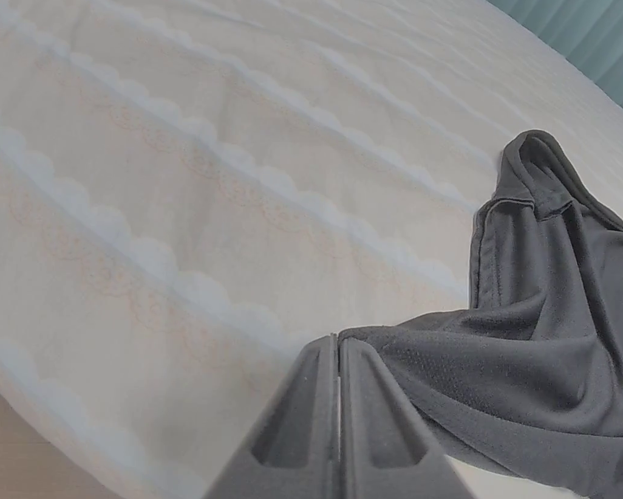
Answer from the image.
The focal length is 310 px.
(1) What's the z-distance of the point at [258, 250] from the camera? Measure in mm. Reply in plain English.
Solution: That's 161 millimetres.
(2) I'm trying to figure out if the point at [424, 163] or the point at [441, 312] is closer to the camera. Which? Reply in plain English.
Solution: The point at [441, 312] is closer to the camera.
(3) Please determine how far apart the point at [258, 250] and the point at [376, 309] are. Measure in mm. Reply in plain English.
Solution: Around 69 millimetres.
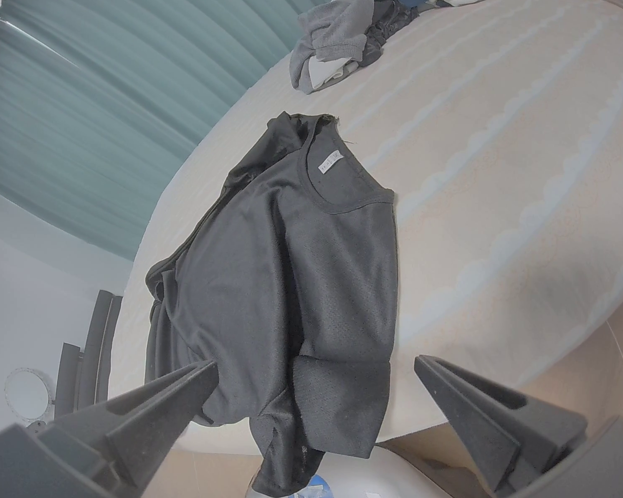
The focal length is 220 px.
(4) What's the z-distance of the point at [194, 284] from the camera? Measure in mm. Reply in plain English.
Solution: That's 330 millimetres.
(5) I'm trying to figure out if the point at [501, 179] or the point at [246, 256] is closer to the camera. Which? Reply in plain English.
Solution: The point at [501, 179] is closer to the camera.
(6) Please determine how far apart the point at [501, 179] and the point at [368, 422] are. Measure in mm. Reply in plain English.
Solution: Around 187 millimetres.
